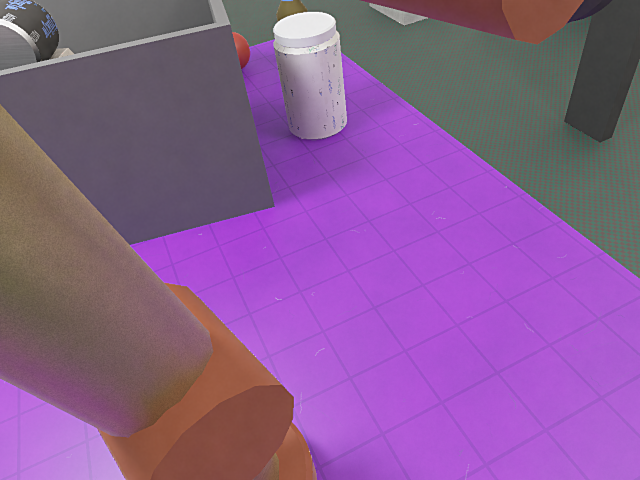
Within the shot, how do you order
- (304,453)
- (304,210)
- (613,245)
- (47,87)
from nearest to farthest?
1. (304,453)
2. (47,87)
3. (304,210)
4. (613,245)

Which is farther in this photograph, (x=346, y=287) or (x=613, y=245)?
(x=613, y=245)

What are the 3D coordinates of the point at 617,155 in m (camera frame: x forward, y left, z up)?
(1.680, -1.032, 0.293)

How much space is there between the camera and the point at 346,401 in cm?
40.3

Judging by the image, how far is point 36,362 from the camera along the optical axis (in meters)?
0.154

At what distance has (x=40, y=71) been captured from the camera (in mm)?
424

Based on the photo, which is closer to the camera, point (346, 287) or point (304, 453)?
point (304, 453)

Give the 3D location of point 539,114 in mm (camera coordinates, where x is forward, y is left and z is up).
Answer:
(1912, -867, 496)

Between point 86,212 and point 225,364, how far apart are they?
99 mm

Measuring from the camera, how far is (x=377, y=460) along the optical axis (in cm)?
36.7

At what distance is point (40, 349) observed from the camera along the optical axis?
0.493 feet

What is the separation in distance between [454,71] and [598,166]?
856 millimetres

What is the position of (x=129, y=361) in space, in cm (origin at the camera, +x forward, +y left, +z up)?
(17.6, 6.9, -4.4)

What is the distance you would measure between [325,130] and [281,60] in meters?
0.110

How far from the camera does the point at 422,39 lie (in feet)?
8.270

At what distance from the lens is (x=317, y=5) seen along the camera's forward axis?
10.012 feet

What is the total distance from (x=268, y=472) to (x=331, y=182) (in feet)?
1.245

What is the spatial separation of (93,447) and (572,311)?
0.432m

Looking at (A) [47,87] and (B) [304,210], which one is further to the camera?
(B) [304,210]

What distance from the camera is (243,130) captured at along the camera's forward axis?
0.513 metres

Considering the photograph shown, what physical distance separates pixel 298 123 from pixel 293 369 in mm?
364

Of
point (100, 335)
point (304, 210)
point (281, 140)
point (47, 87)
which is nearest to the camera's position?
point (100, 335)

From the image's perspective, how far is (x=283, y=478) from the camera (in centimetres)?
33.2
